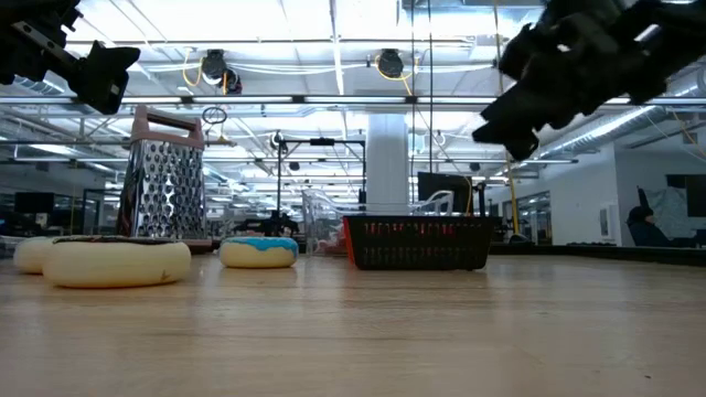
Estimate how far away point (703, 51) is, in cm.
36.7
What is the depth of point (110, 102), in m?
0.404
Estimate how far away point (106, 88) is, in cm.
37.7
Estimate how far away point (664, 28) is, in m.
0.378
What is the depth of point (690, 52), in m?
0.370
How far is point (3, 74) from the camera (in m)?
0.350
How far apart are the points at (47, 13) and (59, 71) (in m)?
0.059
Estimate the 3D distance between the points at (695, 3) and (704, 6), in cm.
0.8
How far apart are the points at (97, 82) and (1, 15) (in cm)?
8.4
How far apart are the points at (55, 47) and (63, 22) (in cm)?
5.4
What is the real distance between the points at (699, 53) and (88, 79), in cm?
61.5
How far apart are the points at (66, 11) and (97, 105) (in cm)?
9.4
